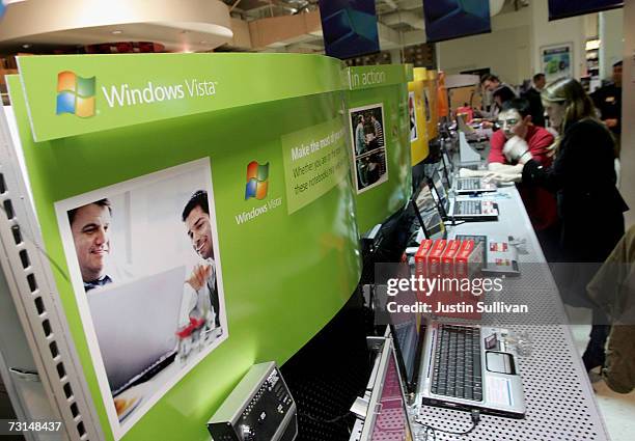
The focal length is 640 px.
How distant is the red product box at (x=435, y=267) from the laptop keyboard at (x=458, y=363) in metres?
0.31
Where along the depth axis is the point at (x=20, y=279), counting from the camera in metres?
0.91
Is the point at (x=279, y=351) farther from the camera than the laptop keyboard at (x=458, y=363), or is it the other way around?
laptop keyboard at (x=458, y=363)
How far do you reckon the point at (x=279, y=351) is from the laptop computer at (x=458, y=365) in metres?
0.66
